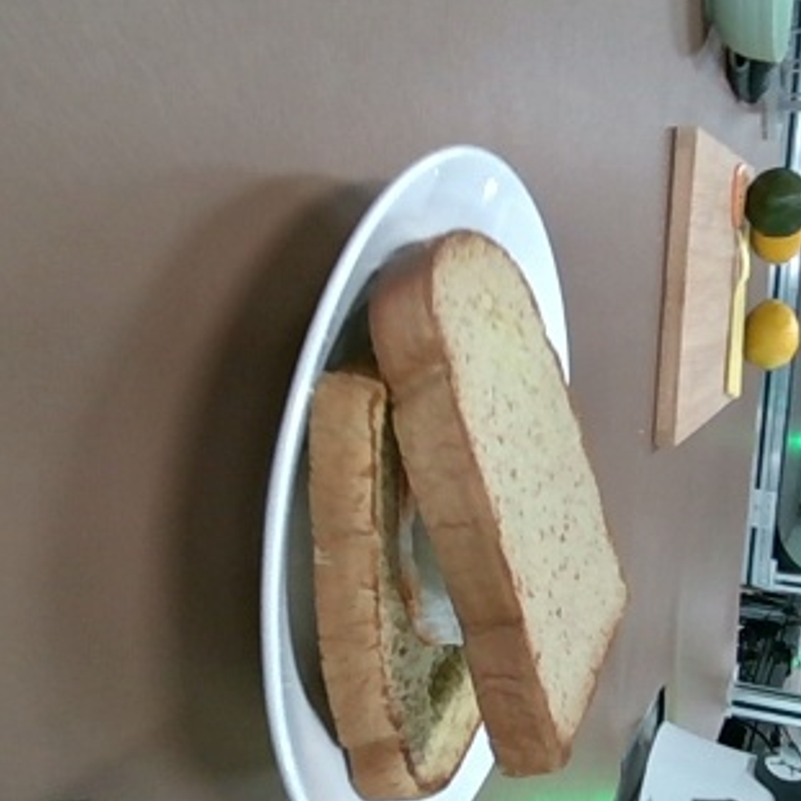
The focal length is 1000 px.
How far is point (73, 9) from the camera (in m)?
0.194
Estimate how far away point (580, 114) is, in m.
0.508
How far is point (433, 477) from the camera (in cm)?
24.7
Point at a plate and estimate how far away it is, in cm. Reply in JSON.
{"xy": [459, 189], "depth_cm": 30.2}
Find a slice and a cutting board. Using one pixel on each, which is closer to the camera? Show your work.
Slice: at (506, 485), depth ≈ 26.1 cm
Cutting board: at (704, 271), depth ≈ 80.8 cm
Compare the depths: 26.1 < 80.8
Answer: slice
